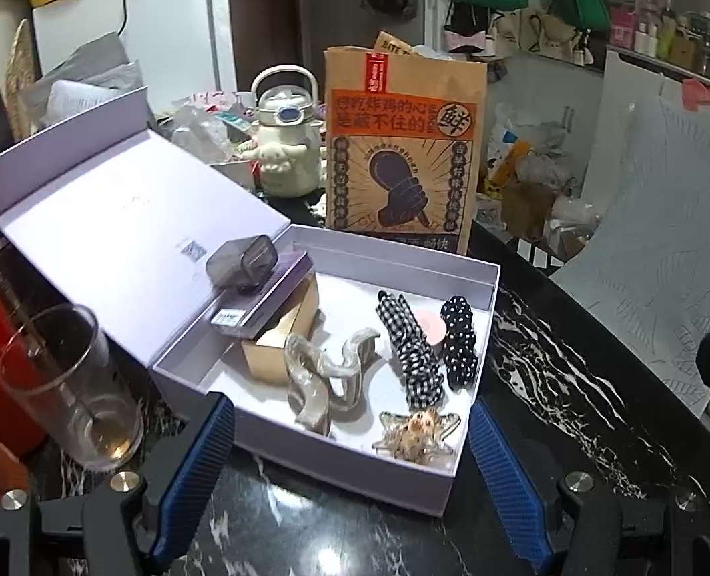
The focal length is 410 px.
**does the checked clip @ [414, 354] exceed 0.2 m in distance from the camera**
yes

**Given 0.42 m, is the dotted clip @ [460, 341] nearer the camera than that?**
yes

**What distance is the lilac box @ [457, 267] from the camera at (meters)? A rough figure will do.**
0.38

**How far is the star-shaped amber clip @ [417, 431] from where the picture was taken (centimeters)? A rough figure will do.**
25

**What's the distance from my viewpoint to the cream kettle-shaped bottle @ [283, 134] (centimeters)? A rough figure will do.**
53

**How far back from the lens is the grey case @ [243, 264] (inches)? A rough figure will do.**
12

